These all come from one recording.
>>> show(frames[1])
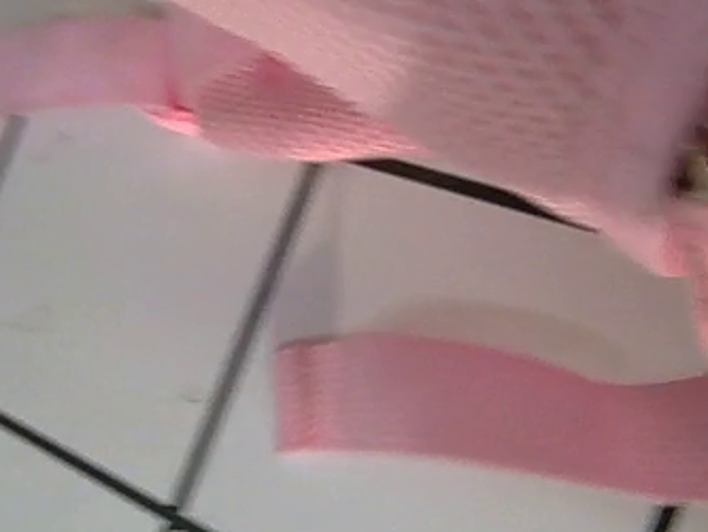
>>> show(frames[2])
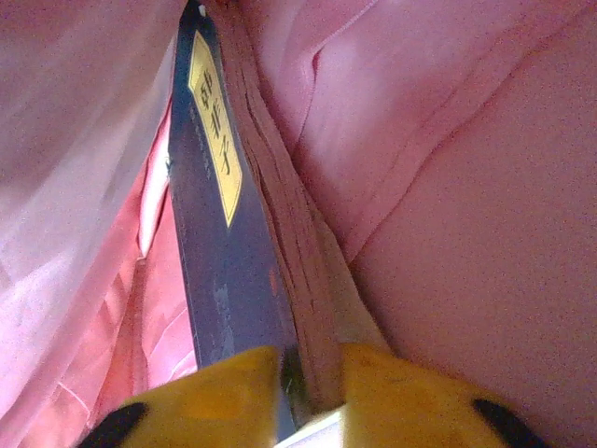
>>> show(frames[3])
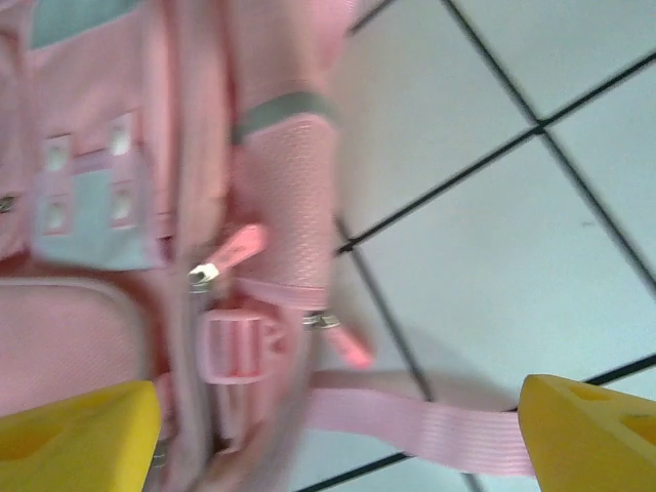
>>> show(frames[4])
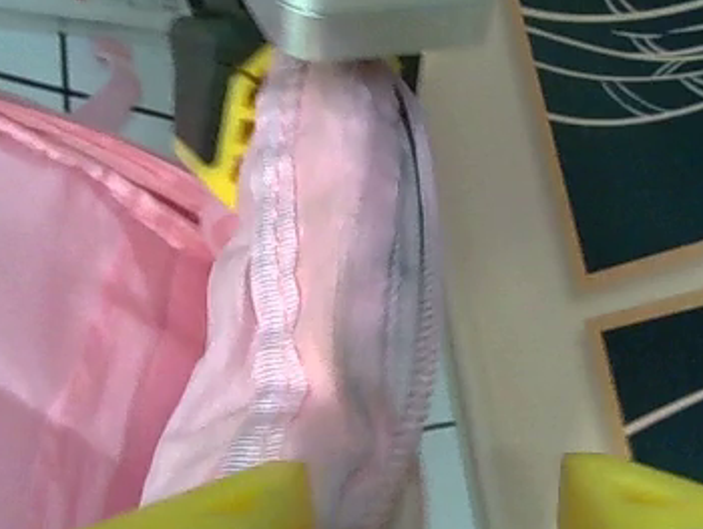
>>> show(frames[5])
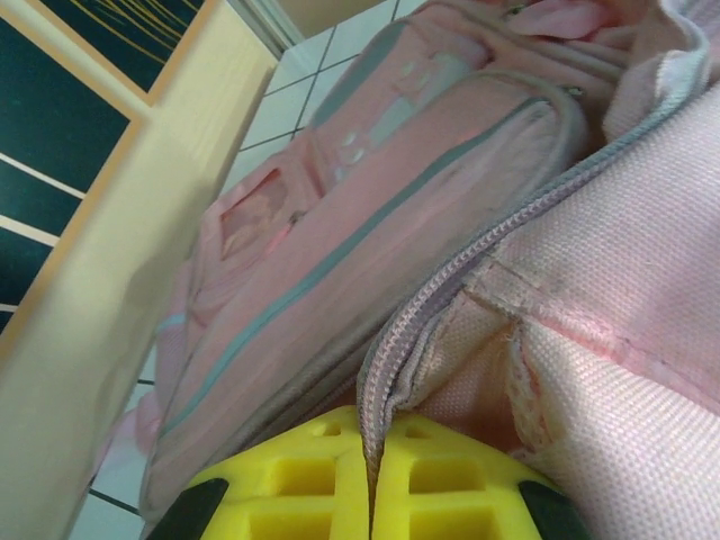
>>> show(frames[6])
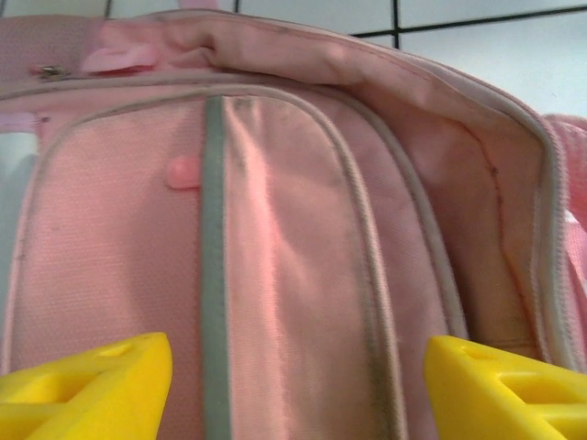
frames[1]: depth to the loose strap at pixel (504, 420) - 186 millimeters
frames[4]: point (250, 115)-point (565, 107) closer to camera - point (250, 115)
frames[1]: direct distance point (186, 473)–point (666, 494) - 108 millimeters
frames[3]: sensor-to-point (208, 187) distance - 186 millimeters
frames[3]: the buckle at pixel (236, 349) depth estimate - 182 millimeters
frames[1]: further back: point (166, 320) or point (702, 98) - point (166, 320)
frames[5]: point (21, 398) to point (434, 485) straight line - 453 millimeters
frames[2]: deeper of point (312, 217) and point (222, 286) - point (222, 286)
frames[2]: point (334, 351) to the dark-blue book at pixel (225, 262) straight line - 63 millimeters
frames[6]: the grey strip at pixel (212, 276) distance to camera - 128 millimeters
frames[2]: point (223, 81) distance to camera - 131 millimeters
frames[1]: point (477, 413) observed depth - 187 millimeters
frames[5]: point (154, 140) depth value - 518 millimeters
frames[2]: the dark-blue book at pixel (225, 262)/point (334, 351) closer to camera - point (334, 351)
